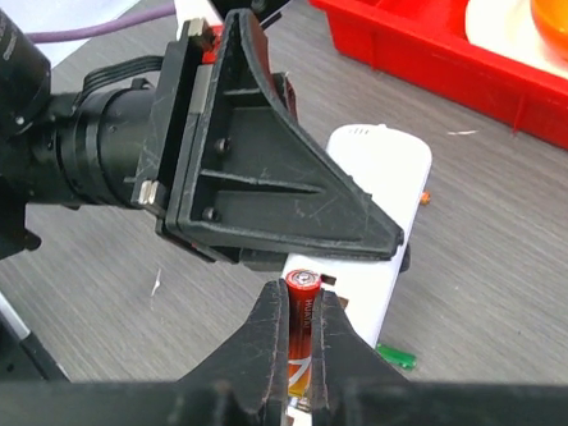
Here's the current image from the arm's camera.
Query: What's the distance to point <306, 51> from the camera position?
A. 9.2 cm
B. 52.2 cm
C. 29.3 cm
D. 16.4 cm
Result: B
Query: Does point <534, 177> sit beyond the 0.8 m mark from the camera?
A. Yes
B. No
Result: B
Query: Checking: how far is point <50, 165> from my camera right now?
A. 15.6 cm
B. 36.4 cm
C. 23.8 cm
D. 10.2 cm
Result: C
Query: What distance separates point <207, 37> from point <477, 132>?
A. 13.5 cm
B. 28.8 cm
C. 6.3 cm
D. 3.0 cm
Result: B
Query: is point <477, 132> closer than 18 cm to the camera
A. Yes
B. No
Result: B
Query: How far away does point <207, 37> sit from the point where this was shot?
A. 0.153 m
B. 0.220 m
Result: B
